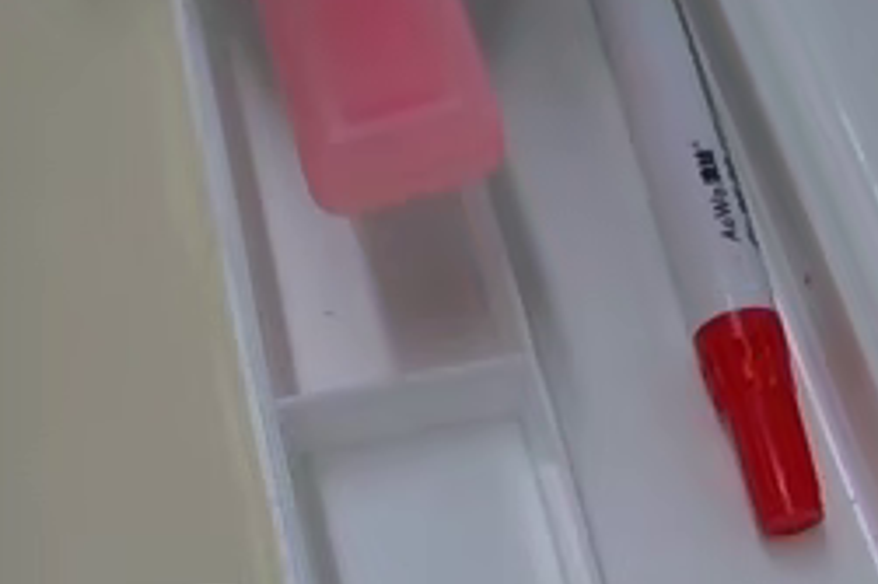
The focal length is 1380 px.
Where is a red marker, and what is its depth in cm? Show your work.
Location: (690, 187)
Opposite edges: (655, 205), (736, 181)
Size in the image = √((736 − 655)² + (205 − 181)²) = 84 px
Physical size ≈ 1.3 cm
Distance from the camera = focal length × physical size ÷ size in the image = 1380 × 1.3 ÷ 84 = 21.4 cm
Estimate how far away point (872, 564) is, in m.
0.20
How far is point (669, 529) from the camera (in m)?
0.20
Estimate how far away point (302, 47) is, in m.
0.18
